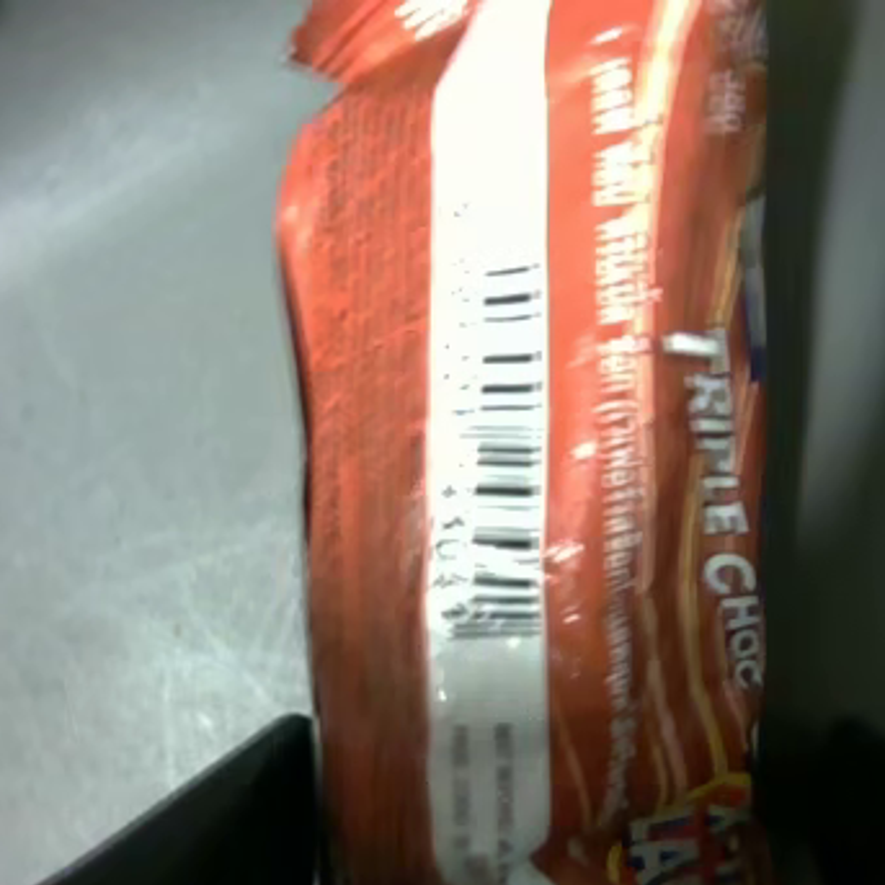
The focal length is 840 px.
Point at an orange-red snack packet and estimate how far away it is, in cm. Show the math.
Pixel: (610, 308)
Opposite edges: (304, 468), (761, 460)
Apparent span = sqrt((761 - 304)^2 + (468 - 460)^2) = 457 px
Physical span ≈ 3.9 cm
Distance from the camera = focal length * physical span / apparent span = 840 * 3.9 / 457 = 7.2 cm
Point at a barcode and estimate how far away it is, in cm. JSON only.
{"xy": [494, 442], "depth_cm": 6.5}
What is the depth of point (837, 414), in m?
0.097
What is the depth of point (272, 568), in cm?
10.2
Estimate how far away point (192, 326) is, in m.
0.100
